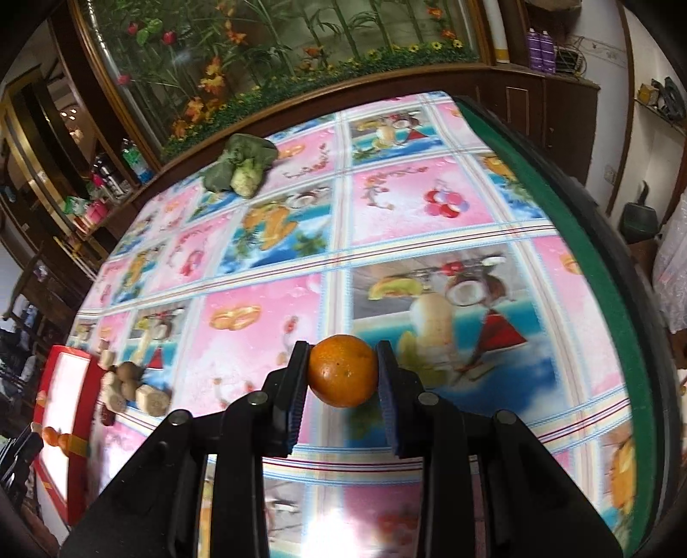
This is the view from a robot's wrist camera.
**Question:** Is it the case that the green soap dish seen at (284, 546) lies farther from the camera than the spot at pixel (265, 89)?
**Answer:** I can't find the green soap dish in this picture.

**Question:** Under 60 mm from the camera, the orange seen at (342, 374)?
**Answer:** nope

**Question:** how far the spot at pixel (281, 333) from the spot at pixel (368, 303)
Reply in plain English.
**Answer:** I'd say 65 mm.

